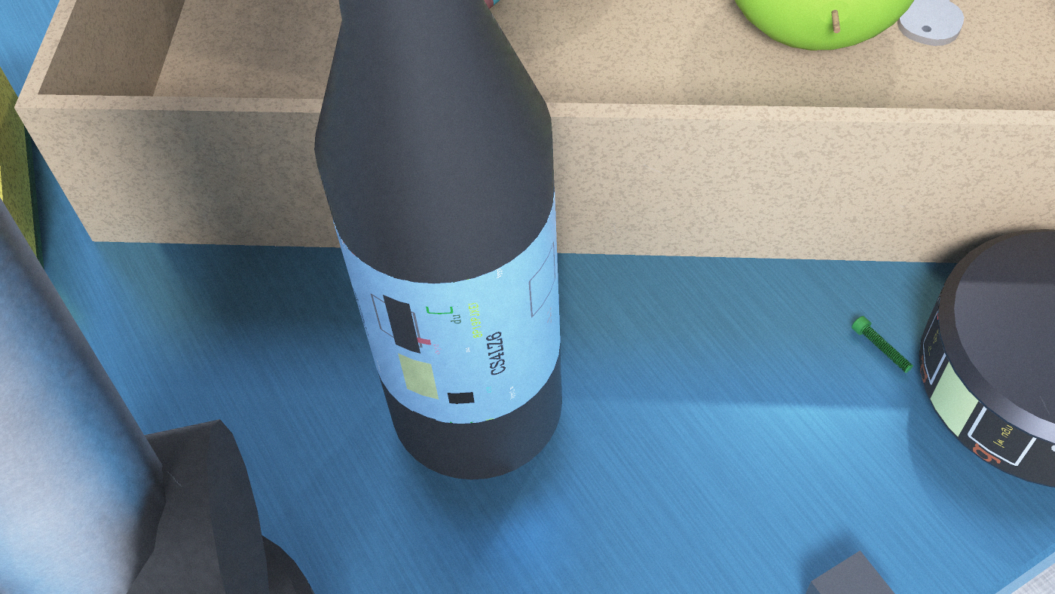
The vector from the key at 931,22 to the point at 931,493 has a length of 0.218 m.
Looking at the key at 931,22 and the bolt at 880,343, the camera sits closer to the bolt.
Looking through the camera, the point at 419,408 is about 0.353 m away.
